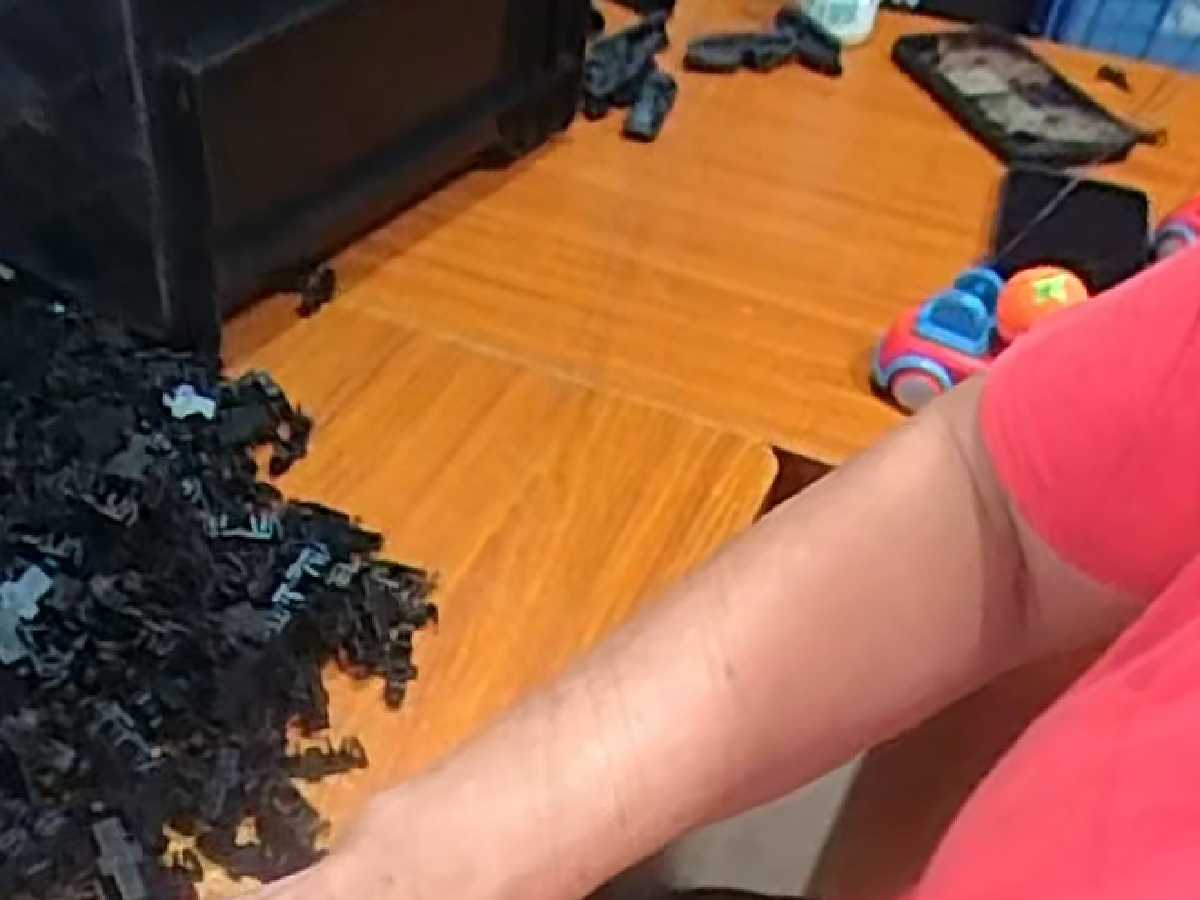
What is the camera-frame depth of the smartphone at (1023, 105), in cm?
83.5
